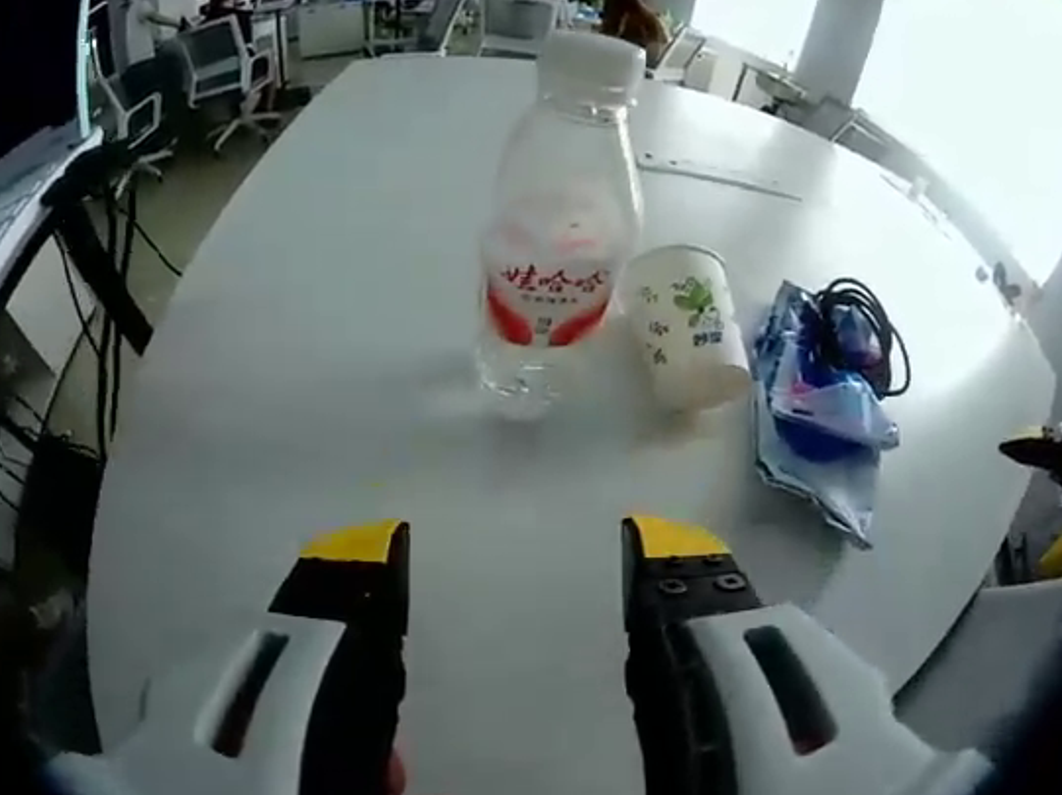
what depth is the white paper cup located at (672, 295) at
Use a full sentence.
The camera sees the white paper cup located at (672, 295) at a depth of 210 mm.

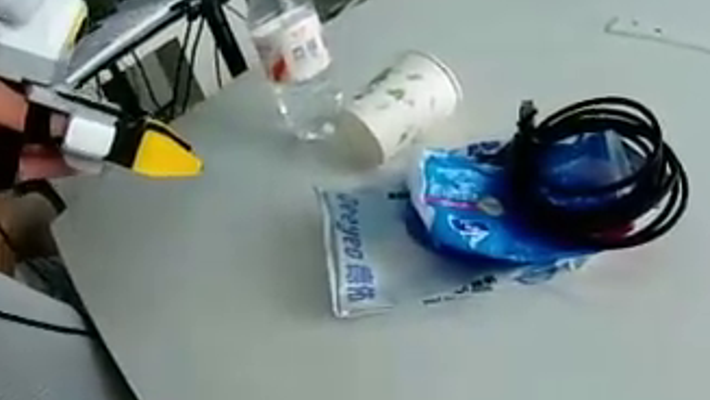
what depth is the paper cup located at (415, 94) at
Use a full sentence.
The camera sees the paper cup located at (415, 94) at a depth of 328 mm.

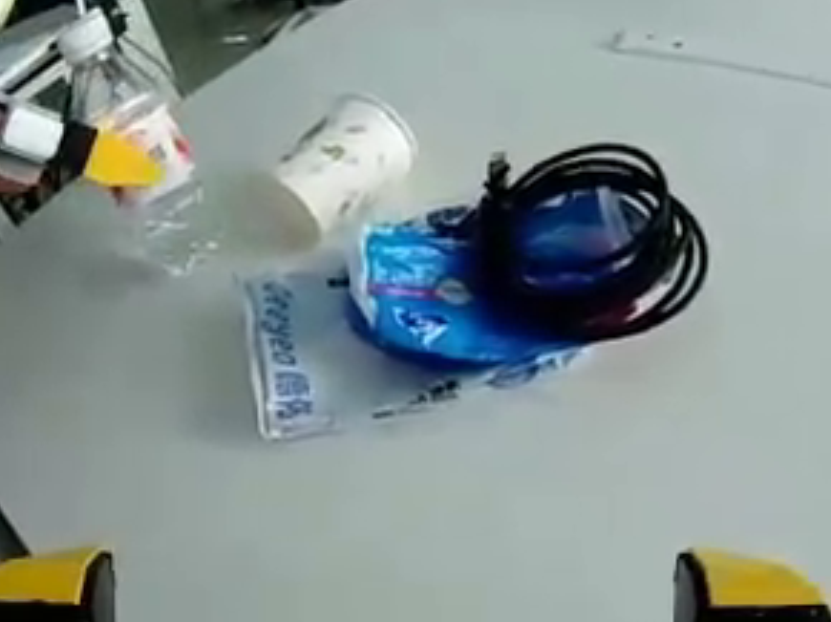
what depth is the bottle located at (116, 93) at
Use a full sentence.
The camera sees the bottle located at (116, 93) at a depth of 311 mm.

